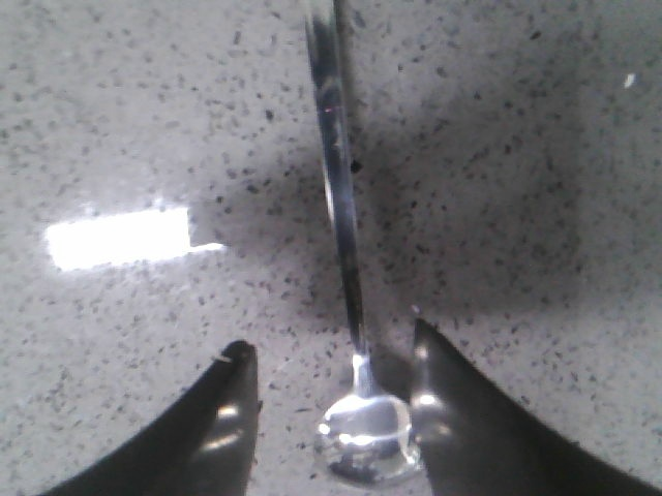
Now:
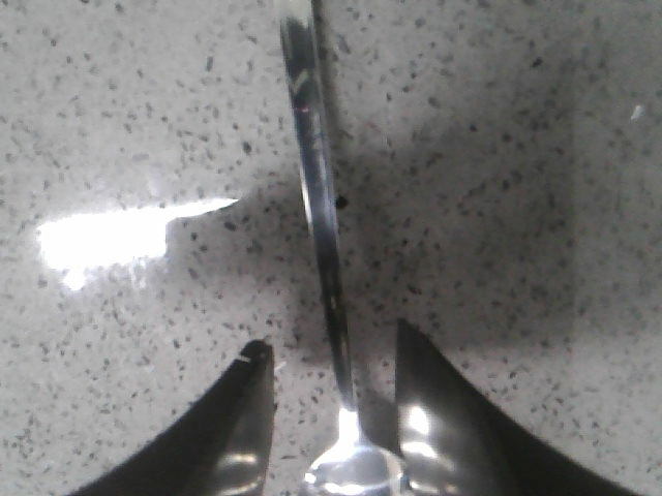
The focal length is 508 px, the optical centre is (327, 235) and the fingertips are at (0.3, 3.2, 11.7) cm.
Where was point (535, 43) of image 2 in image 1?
[534, 17]
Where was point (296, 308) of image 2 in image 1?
[312, 266]
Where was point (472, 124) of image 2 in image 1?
[476, 92]
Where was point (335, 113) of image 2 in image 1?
[351, 82]
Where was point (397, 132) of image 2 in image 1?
[408, 100]
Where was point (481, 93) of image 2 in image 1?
[484, 63]
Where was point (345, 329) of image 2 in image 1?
[359, 290]
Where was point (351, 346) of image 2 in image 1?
[363, 304]
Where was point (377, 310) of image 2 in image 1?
[387, 269]
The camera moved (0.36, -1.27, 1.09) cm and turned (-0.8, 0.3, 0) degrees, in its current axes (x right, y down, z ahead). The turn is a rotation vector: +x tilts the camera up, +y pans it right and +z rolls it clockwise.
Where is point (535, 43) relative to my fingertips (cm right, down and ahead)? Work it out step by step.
Same point in image 1: (534, 17)
Lens distortion: small
With the camera's turn undone = (534, 17) rotated by (0.8, -0.3, 0) degrees = (532, 9)
Parallax in y = 9 - 43 = -34 px
Pixels from centre = 9 - 235 = -226 px
Depth = (focal length * move down - pixels from centre * move ahead) / parallax = (508 * (-1.27) - (-226) * 1.09) / (-34) = (-645.16 - (-246.34)) / (-34) = -398.82 / (-34) = 11.7 cm
Right of the camera = (x - centre x) * depth / focal length = (535 - 327) * 11.7 / 508 = 4.8 cm
Down from the camera = (y - centre y) * depth / focal length = (43 - 235) * 11.7 / 508 = -4.4 cm
From the fingertips = (right, down, depth) - fingertips = (4.8, -4.4, 11.7) - (0.3, 3.2, 11.7) = (4.5, -7.6, 0.0) cm
Between the fingers? no
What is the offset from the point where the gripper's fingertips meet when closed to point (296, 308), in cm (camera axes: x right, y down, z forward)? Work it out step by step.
Same point in image 1: (312, 266)
Lens distortion: small
With the camera's turn undone = (312, 266) rotated by (0.8, -0.3, 0) degrees = (309, 259)
Parallax in y = 259 - 308 = -49 px
Pixels from centre = 259 - 235 = 24 px
Depth = (focal length * move down - pixels from centre * move ahead) / parallax = (508 * (-1.27) - 24 * 1.09) / (-49) = (-645.16 - 26.16) / (-49) = -671.32 / (-49) = 13.7 cm
Right of the camera = (x - centre x) * depth / focal length = (296 - 327) * 13.7 / 508 = -0.8 cm
Down from the camera = (y - centre y) * depth / focal length = (308 - 235) * 13.7 / 508 = 2.0 cm
From the fingertips = (right, down, depth) - fingertips = (-0.8, 2.0, 13.7) - (0.3, 3.2, 11.7) = (-1.1, -1.2, 2.0) cm
Between the fingers? no
